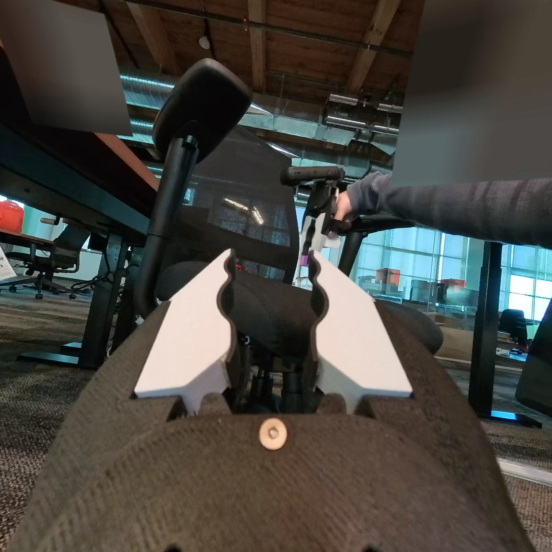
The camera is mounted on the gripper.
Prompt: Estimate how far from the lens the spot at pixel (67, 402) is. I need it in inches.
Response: around 29.7 inches

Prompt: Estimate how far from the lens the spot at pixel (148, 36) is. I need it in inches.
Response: around 105.3 inches

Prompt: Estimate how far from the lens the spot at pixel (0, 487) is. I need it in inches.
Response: around 17.6 inches

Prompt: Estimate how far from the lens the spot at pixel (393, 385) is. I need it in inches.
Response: around 2.5 inches

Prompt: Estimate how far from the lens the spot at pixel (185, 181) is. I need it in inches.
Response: around 15.5 inches

